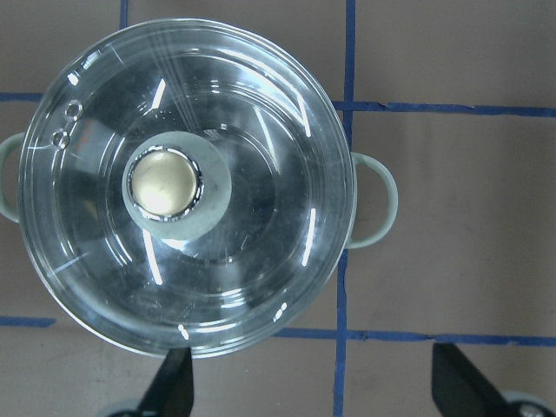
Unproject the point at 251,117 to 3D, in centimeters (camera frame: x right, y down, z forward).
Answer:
(-2.5, -8.0, 35.5)

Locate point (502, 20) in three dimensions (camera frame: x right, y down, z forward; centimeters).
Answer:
(23.4, -19.8, 42.3)

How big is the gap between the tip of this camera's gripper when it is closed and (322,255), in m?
0.15

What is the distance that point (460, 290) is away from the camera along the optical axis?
418 mm

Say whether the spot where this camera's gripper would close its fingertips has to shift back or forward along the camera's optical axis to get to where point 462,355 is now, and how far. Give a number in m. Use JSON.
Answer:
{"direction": "back", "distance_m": 0.027}

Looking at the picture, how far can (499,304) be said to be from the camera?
0.42 meters

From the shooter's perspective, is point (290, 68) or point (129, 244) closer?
point (290, 68)

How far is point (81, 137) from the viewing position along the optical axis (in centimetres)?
31.6

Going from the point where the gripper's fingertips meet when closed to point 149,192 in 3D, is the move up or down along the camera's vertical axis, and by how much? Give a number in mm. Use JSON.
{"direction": "up", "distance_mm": 67}

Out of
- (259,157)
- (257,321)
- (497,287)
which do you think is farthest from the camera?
(497,287)

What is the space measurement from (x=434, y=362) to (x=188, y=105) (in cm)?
28.6

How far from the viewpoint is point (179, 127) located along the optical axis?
36.1 cm

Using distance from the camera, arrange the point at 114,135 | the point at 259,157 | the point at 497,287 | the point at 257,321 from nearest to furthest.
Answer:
the point at 257,321 < the point at 114,135 < the point at 259,157 < the point at 497,287

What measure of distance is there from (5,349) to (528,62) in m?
0.63

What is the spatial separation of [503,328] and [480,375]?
35.0 cm

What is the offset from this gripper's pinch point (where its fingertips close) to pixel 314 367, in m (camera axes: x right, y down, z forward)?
(0.024, 0.107, 0.258)

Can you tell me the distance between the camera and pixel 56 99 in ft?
0.97

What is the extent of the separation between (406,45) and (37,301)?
47.1 centimetres

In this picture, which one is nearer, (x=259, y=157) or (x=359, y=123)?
(x=259, y=157)

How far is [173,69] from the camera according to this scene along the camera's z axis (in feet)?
1.06

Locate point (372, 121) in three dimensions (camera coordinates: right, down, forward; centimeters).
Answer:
(9.7, -9.1, 42.3)

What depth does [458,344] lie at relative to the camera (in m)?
0.42

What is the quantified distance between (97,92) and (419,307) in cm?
36.0

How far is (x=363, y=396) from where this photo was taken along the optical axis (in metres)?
0.42

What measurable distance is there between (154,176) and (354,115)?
254 mm

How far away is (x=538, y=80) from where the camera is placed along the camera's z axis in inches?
16.56
